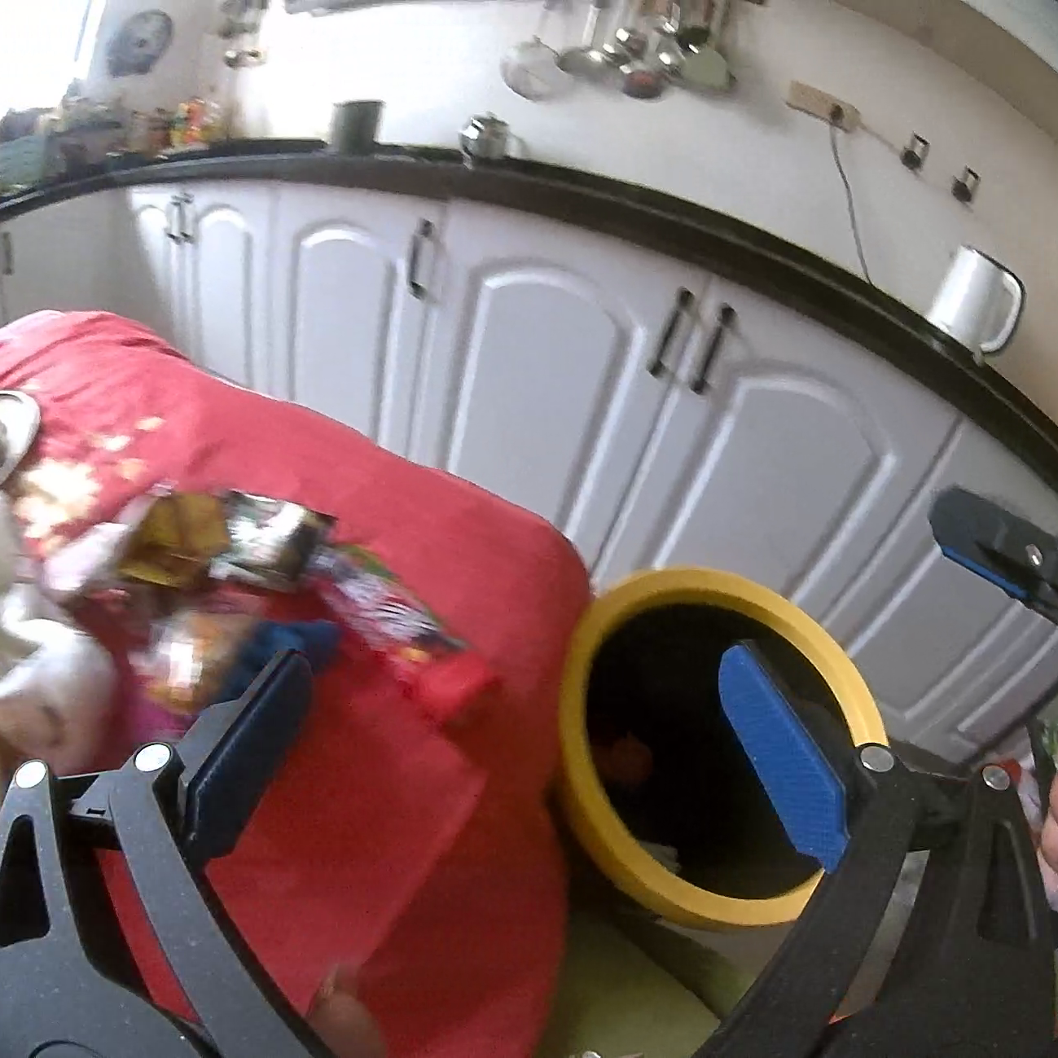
Let's figure out how wide the red candy wrapper at pixel (439, 673) is. Roughly is fine.
3 cm or so.

Compare the depth of the red floral cloth at pixel (398, 849) and the red candy wrapper at pixel (439, 673); which is closer to the camera?
That would be the red floral cloth.

